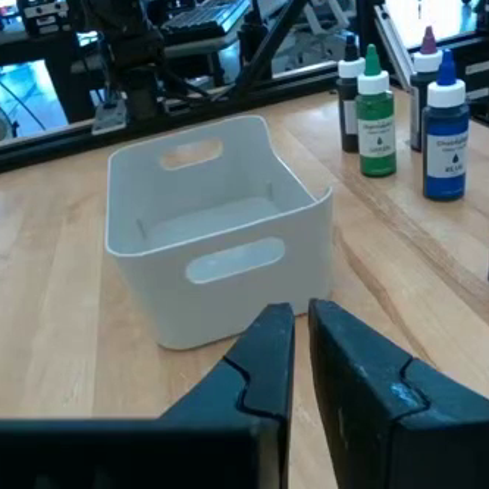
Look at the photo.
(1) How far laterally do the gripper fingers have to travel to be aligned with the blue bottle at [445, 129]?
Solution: 14.2 centimeters right, roughly.
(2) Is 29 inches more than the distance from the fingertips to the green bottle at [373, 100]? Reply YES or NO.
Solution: YES
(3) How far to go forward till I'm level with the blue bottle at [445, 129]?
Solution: The blue bottle at [445, 129]: 28.5 centimeters.
